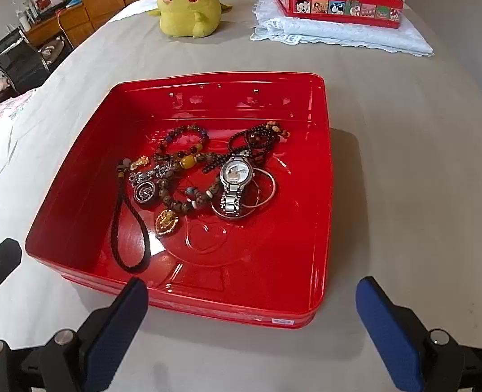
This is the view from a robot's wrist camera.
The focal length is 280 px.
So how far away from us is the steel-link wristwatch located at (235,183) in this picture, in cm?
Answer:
25.0
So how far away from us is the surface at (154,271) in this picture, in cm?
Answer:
23.5
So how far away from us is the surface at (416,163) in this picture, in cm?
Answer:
26.2
